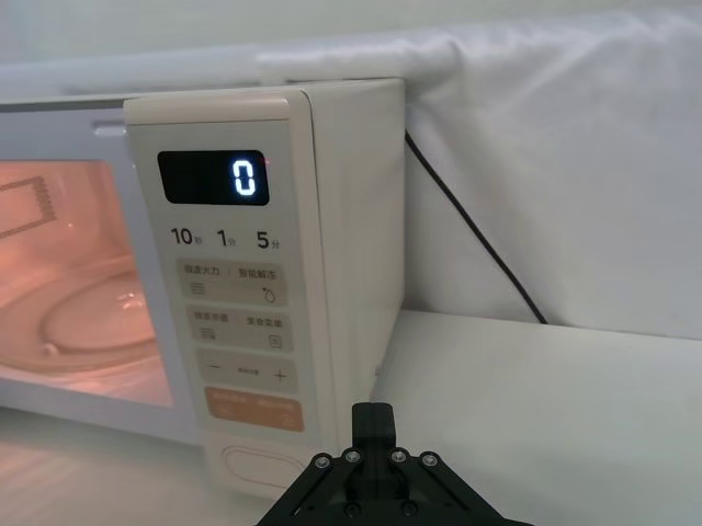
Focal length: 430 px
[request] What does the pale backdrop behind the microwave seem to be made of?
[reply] It seems to be made of a smooth, slightly shiny fabric.
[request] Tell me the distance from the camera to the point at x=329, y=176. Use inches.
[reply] 8.0 inches.
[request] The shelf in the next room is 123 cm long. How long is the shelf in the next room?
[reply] 123 cm
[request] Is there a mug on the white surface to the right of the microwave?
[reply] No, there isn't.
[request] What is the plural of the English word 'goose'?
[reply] Geese
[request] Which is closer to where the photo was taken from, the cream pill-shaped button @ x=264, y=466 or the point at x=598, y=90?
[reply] The cream pill-shaped button @ x=264, y=466.
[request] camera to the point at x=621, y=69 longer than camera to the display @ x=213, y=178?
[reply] Yes.
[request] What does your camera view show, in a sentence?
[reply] A cream-coloured microwave with a lit interior stands on a white surface in front of pale fabric, with part of a black gripper at the bottom edge.
